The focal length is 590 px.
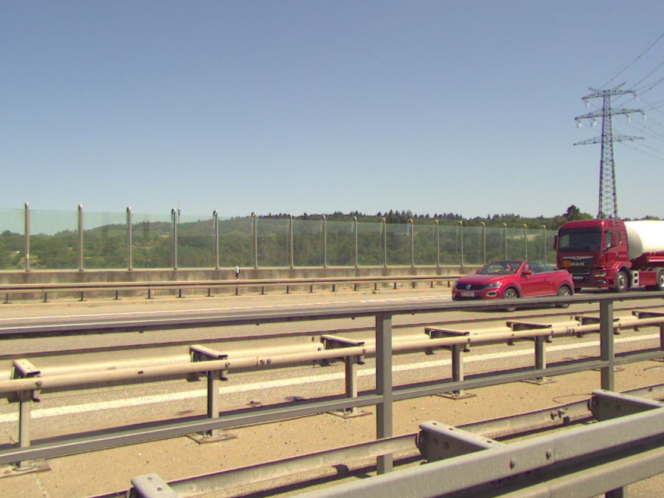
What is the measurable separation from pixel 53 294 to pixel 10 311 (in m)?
5.07

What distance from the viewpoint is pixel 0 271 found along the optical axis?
19918mm

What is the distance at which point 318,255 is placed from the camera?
29.7 meters

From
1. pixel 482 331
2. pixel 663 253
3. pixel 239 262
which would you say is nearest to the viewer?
pixel 482 331

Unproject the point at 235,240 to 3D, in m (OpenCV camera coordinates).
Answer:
(-10.39, -0.91, 61.92)

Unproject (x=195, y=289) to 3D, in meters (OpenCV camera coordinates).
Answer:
(-5.90, 1.69, 24.82)

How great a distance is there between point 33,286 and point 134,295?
12.3 feet

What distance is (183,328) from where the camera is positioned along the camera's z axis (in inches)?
464

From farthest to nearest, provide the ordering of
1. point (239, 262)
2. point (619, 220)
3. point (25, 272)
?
1. point (619, 220)
2. point (239, 262)
3. point (25, 272)

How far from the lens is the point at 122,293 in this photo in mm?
22458

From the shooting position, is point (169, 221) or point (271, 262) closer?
point (169, 221)

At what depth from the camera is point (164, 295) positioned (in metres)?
22.1

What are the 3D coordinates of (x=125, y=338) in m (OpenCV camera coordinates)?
(-3.74, 1.57, 10.23)

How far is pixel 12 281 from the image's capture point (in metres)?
19.2

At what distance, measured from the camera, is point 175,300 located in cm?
2052

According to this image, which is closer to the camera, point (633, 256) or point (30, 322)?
point (30, 322)

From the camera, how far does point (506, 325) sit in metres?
6.96

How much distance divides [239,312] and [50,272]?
386 inches

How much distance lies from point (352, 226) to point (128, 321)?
18385mm

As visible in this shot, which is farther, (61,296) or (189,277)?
(189,277)

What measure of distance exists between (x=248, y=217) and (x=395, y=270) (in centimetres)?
933

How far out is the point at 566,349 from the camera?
9407 millimetres

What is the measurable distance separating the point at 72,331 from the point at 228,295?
12.6 m
